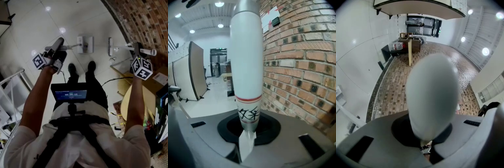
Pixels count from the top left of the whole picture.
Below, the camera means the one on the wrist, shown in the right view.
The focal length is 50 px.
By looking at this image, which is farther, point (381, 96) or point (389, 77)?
point (389, 77)

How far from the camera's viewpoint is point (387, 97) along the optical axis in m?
0.733

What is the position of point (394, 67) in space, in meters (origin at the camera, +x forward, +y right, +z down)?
(1.168, -0.662, -0.422)

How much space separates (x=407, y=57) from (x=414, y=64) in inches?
19.75

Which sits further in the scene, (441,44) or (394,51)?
(441,44)

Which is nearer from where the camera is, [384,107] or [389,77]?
[384,107]

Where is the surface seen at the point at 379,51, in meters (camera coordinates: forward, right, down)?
(0.783, -0.906, -0.721)

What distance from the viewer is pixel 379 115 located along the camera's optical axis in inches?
21.71

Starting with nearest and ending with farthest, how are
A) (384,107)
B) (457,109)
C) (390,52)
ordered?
1. (384,107)
2. (457,109)
3. (390,52)

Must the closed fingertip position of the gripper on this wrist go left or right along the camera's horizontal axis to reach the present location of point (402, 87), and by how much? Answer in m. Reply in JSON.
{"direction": "left", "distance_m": 0.330}

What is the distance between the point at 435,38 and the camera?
3.798m

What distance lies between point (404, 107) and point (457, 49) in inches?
266.01

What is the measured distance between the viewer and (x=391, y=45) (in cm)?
114.4

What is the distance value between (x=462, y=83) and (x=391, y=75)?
1787 mm

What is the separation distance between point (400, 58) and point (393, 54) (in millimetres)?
317

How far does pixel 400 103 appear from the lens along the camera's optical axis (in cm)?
71.2

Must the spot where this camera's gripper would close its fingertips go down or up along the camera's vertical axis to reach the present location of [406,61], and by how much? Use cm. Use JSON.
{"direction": "up", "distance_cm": 71.0}

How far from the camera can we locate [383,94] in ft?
2.485

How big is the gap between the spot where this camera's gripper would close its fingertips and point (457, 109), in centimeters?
98.0

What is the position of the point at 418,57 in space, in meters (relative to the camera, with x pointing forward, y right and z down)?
(1.600, -0.040, -0.936)

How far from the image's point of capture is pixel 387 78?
94.3cm

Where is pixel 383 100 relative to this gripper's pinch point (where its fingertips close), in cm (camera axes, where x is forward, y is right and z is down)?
(58.3, -60.9, 22.7)

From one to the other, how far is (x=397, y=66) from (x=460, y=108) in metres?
1.723

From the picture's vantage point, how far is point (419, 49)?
5.212ft

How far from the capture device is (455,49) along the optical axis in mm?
3730

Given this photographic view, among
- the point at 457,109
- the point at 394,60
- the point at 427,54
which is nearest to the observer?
the point at 457,109

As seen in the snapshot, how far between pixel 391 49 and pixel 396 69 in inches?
30.50
